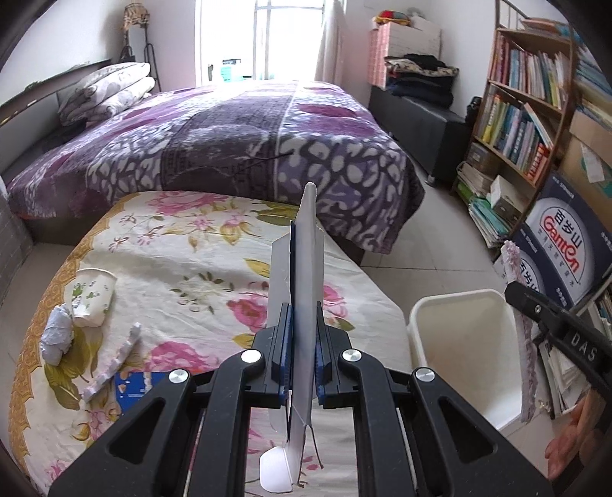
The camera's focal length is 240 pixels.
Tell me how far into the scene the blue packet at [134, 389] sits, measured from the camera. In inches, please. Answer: 6.8 inches
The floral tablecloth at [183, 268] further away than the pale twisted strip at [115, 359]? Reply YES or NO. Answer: YES
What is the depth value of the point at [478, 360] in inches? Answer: 12.9 inches
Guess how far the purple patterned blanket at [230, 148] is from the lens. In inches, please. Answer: 16.9 inches
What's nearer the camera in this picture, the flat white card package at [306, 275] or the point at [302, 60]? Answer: the flat white card package at [306, 275]
